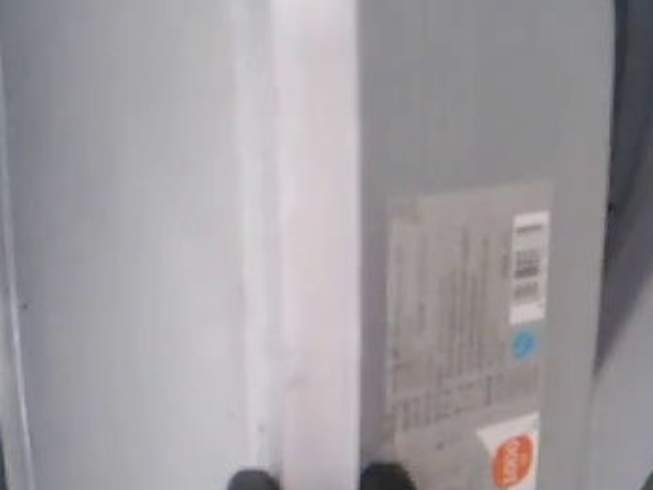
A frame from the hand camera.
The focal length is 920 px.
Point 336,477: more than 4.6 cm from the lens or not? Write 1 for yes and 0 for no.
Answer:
1
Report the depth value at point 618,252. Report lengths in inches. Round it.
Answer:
~8 in
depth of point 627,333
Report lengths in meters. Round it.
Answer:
~0.21 m
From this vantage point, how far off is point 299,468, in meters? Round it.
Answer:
~0.11 m
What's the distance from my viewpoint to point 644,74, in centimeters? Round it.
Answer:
~21 cm
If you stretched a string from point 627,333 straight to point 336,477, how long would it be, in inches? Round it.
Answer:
~5 in
